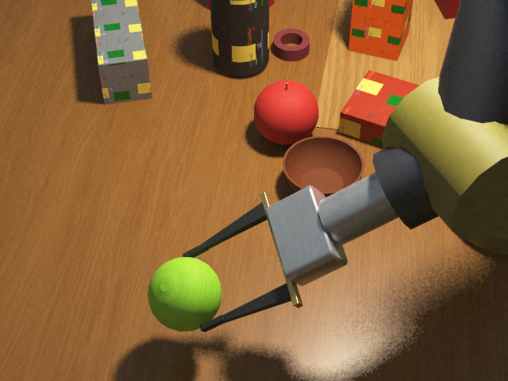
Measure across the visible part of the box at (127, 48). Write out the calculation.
True size ~ 6.4 cm
Endpoints: (97, 52), (145, 46)
Size in the image = sqrt((145 - 97)**2 + (52 - 46)**2) = 48 px
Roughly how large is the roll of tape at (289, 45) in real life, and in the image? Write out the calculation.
True size ~ 5.1 cm
Endpoints: (273, 45), (309, 45)
Size in the image = 309 - 273 = 36 px
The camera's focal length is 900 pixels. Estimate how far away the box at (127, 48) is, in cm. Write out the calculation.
Depth = focal length * true size / size in the image = 900 * 6.4 / 48 = 120.0 cm
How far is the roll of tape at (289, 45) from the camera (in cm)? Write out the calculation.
Depth = focal length * true size / size in the image = 900 * 5.1 / 36 = 127.5 cm
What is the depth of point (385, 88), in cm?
118.7
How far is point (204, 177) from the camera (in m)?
1.132
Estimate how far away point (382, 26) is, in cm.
125.3
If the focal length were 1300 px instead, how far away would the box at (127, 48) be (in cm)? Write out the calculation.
Depth = focal length * true size / size in the image = 1300 * 6.4 / 48 = 173.3 cm
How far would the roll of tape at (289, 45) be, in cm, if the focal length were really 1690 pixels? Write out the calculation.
Depth = focal length * true size / size in the image = 1690 * 5.1 / 36 = 239.4 cm
